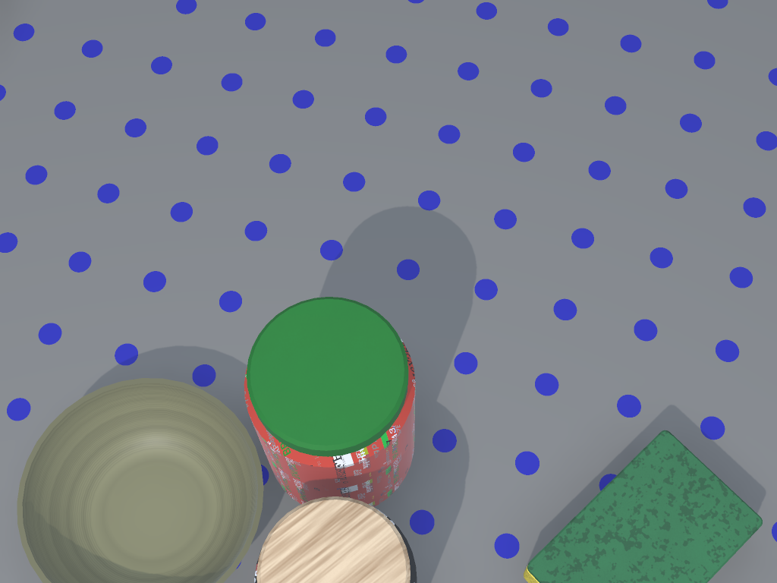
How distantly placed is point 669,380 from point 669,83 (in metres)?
0.206

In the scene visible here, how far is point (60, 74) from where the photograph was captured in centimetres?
81.1

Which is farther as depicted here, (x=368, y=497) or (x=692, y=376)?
(x=692, y=376)

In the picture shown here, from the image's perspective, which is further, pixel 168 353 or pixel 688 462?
pixel 168 353

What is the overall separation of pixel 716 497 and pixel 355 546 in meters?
0.213

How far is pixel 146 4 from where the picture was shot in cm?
83.1

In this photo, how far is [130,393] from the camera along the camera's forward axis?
69.0 cm

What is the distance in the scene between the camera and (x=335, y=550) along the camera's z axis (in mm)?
576

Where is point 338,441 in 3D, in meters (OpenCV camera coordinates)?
(-0.024, 0.071, 0.573)

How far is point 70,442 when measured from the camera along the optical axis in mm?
688

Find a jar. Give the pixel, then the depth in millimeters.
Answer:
[333,401], 580 millimeters

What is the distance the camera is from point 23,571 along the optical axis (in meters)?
0.686

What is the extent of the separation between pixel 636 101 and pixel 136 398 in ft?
1.220

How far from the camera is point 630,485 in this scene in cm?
66.7

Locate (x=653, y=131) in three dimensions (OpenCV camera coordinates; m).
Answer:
(0.172, -0.103, 0.788)

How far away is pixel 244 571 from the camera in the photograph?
684mm

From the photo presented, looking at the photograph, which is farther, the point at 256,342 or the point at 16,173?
the point at 16,173
